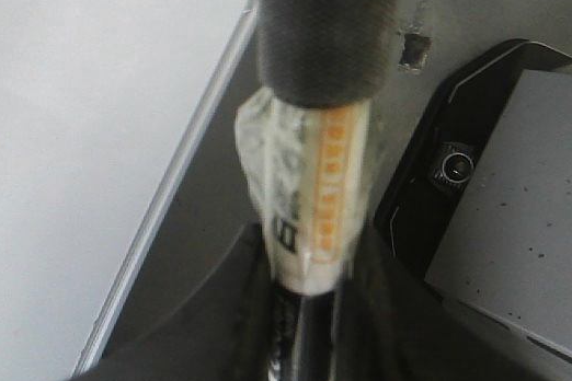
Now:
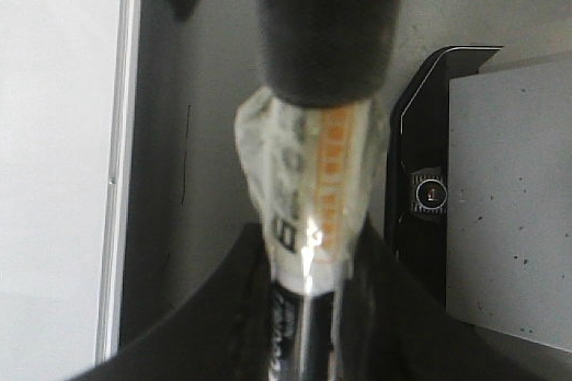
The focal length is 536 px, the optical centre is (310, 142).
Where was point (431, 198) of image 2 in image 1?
[456, 171]
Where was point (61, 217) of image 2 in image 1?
[195, 19]
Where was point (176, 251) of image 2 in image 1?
hidden
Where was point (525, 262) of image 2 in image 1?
[540, 256]
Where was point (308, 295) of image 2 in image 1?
moved
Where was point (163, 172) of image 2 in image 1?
hidden
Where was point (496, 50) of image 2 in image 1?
[571, 61]
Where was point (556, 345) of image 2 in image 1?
[544, 336]
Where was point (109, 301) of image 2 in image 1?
[197, 121]
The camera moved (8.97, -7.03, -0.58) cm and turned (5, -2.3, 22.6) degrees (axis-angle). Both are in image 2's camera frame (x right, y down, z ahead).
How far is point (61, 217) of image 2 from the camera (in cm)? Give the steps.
Same point in image 1: (195, 19)
Lens distortion: small
Corrected for the turn = (195, 19) rotated by (-5, 2.3, -22.6) degrees = (190, 115)
Disparity in x = 190 - 61 = 129 px
Pixels from centre = 190 - 310 = -120 px
Depth = (focal length * move right - pixels from centre * move ahead) / disparity = (536 * 8.97 - (-120) * (-0.58)) / 129 = (4807.92 - 69.6) / 129 = 4738.32 / 129 = 36.7 cm
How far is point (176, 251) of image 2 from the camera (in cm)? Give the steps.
Same point in image 1: hidden, so can't triangulate
Depth by eye ~ 108.6 cm
